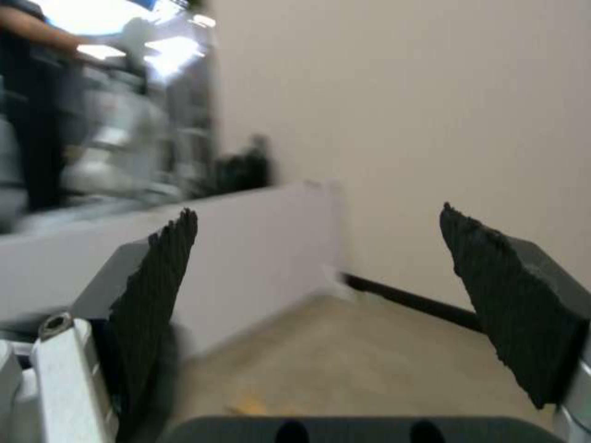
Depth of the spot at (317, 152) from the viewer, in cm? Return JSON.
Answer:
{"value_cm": 149.3}
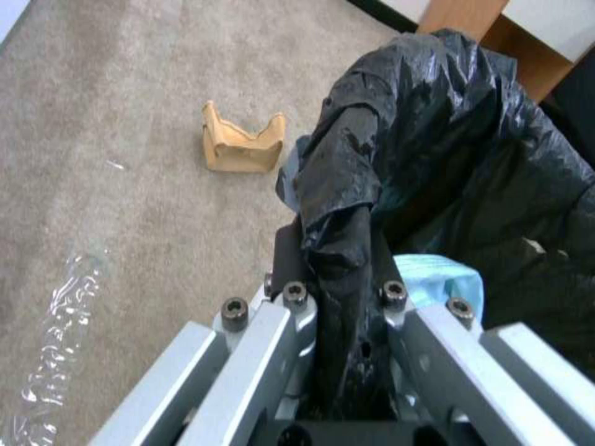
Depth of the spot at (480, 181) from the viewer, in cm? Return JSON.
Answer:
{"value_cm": 18.9}
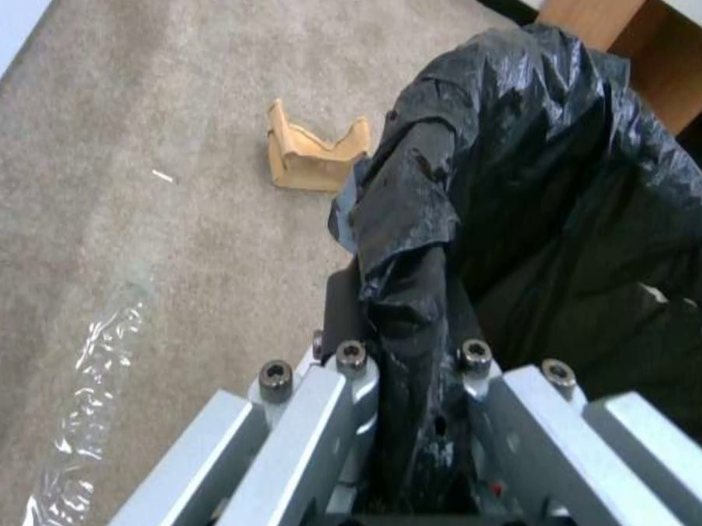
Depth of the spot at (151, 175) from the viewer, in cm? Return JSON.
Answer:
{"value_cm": 51.0}
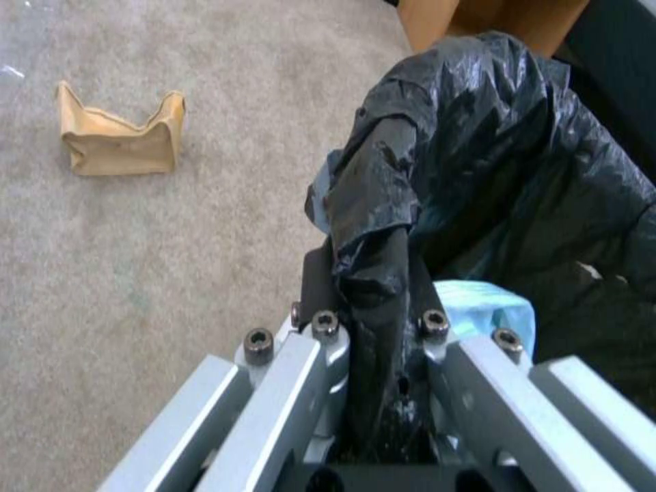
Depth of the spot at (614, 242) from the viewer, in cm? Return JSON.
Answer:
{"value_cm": 19.0}
